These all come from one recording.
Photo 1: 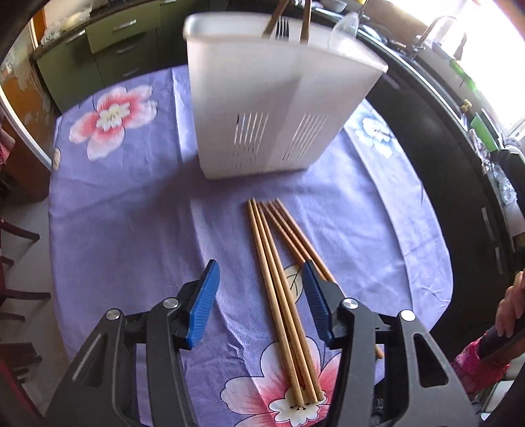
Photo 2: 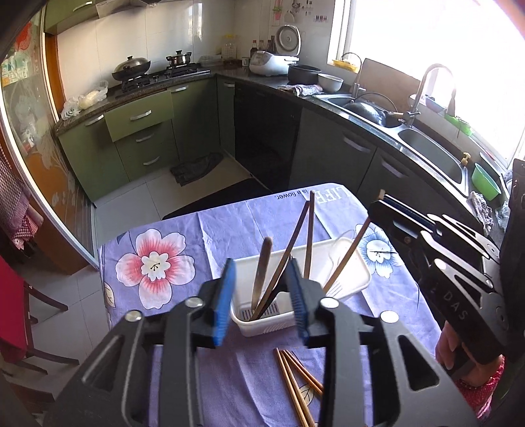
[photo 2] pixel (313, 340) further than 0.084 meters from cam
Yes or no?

no

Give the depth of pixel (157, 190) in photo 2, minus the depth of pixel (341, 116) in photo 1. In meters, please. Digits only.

1.338

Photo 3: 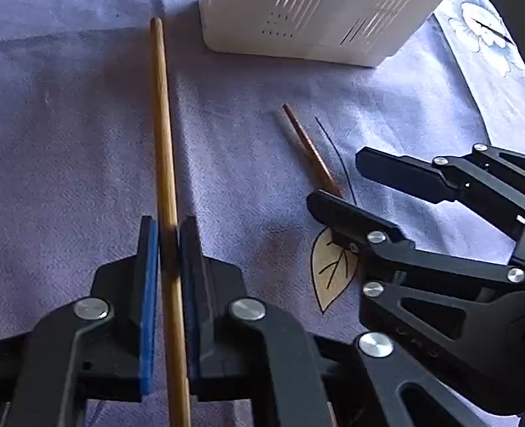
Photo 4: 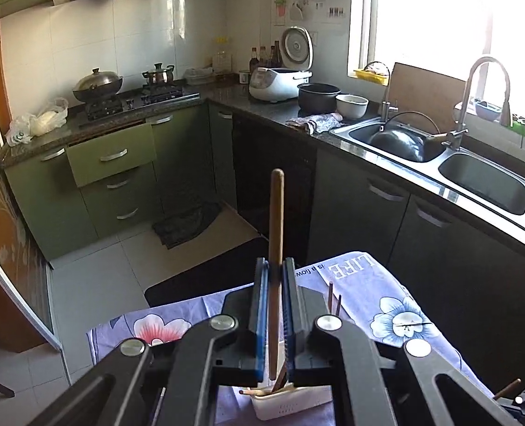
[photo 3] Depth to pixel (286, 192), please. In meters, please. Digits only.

0.217

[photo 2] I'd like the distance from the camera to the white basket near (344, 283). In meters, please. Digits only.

0.182

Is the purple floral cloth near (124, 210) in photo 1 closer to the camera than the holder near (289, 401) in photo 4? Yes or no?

yes

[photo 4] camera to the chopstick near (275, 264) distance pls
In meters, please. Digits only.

0.118

